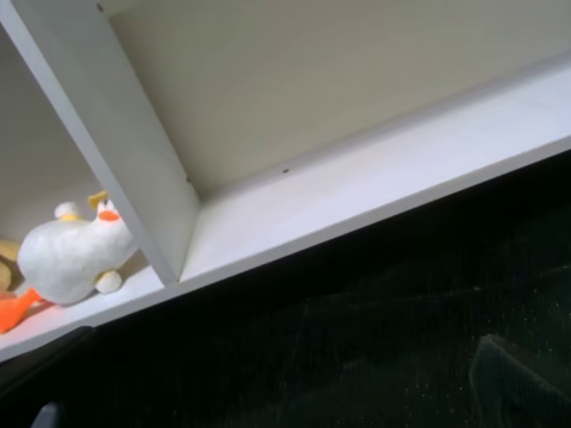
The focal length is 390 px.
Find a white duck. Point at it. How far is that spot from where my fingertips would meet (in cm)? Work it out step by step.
Where the fingertips would meet: pixel (289, 337), depth ≈ 9.9 cm
White duck: pixel (74, 251), depth ≈ 33.9 cm
Ahead = object depth - fingertip depth = 33.9 - 9.9 = 24.0 cm
Right of the fingertips ≈ -18.7 cm
Down from the fingertips ≈ -0.1 cm
Straight-line distance = sqrt(ahead^2 + right^2 + down^2) = sqrt(24.0^2 + (-18.7)^2 + (-0.1)^2) = 30.4 cm
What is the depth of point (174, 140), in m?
0.453
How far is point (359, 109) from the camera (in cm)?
45.5
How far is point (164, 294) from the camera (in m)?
0.323
